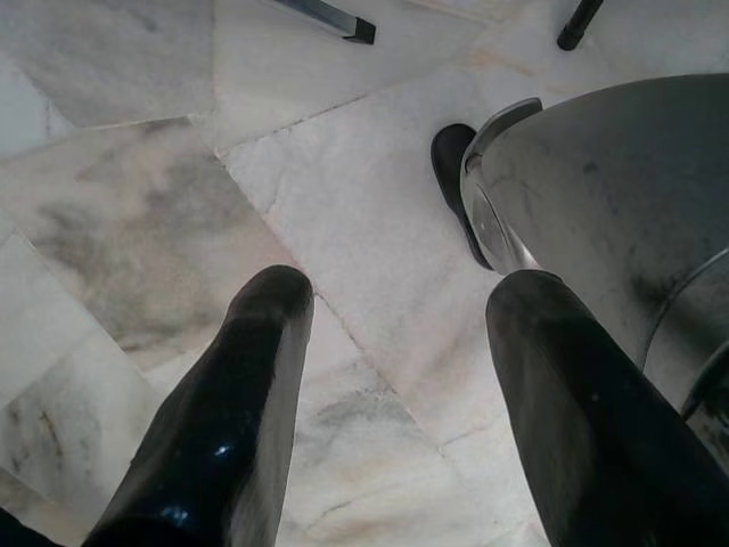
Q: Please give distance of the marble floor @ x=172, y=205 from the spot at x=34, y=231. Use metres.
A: 0.197
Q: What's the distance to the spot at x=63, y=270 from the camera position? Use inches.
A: 24.3
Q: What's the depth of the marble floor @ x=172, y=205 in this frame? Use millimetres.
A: 586
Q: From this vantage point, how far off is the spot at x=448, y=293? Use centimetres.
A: 60.0
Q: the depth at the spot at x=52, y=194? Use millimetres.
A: 590
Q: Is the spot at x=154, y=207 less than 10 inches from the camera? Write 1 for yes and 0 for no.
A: 0
